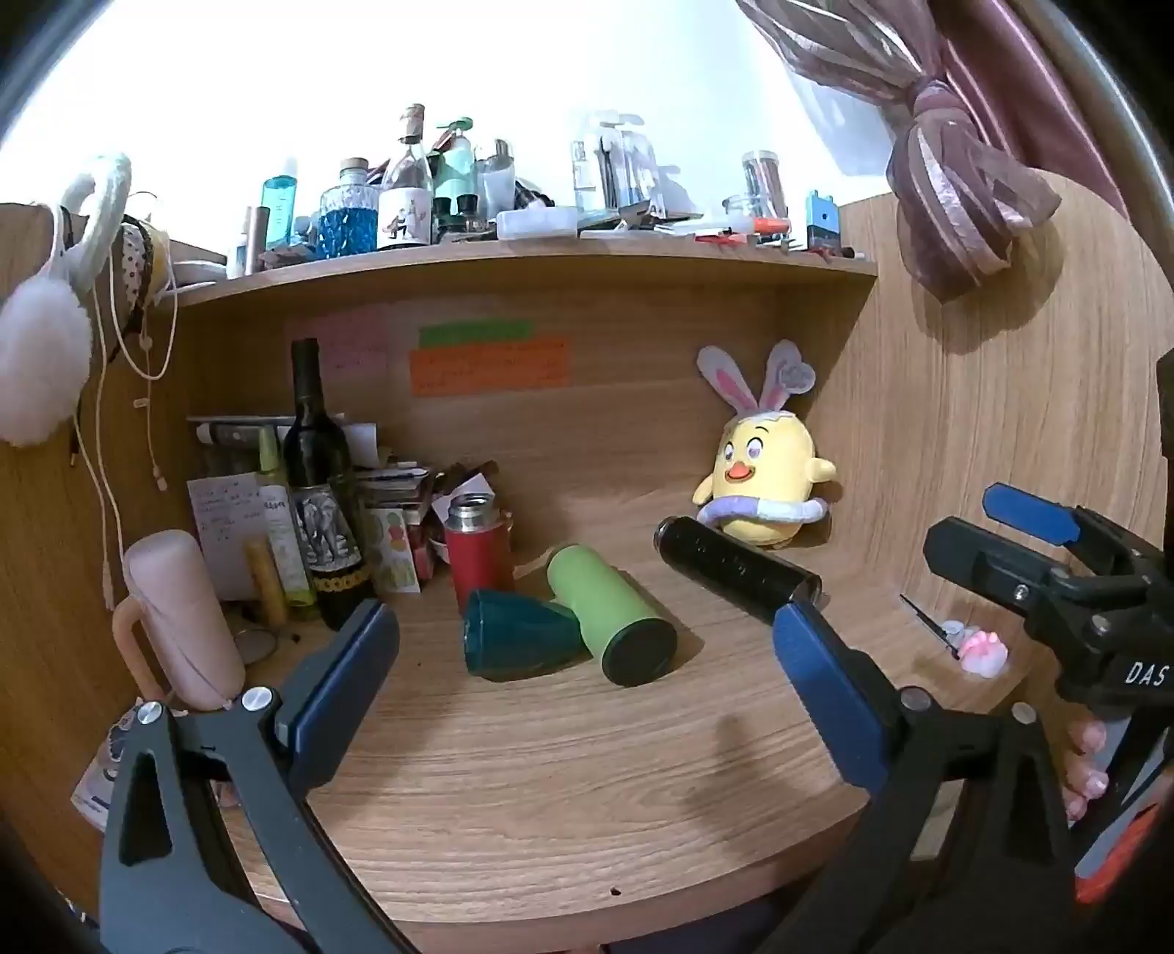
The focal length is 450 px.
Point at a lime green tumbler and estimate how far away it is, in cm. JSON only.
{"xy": [633, 643], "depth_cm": 32.8}
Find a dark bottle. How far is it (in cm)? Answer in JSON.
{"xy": [315, 452], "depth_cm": 36.3}
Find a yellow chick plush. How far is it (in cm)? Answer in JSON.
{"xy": [756, 492], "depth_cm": 52.3}
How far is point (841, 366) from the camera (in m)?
0.497
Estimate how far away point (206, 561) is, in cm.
36.7
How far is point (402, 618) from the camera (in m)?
0.441
